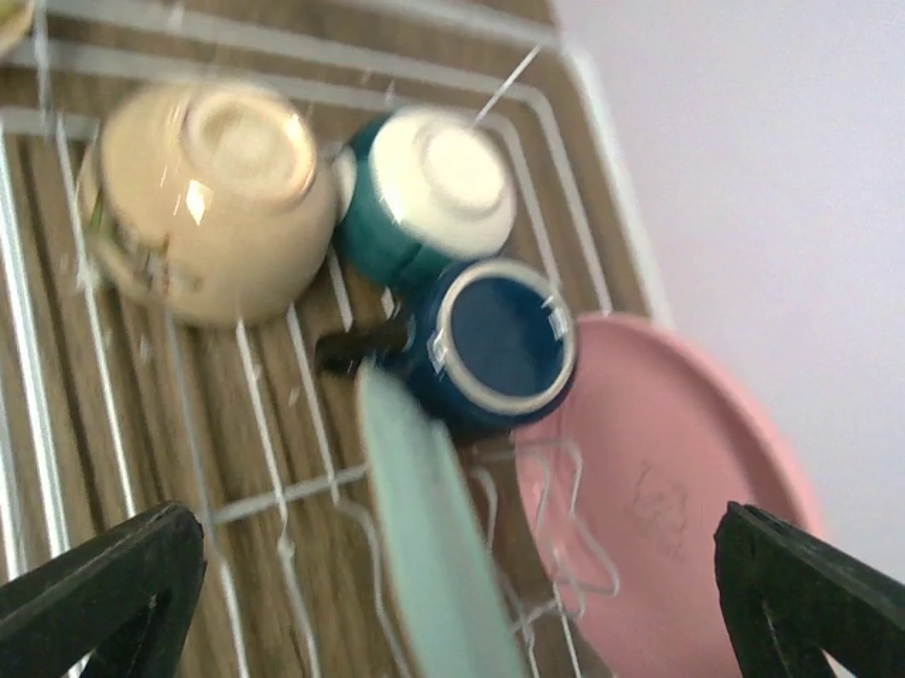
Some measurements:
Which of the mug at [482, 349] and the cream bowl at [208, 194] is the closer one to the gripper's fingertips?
The mug
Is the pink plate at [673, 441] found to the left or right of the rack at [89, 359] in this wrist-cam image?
Right
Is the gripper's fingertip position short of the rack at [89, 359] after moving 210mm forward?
No
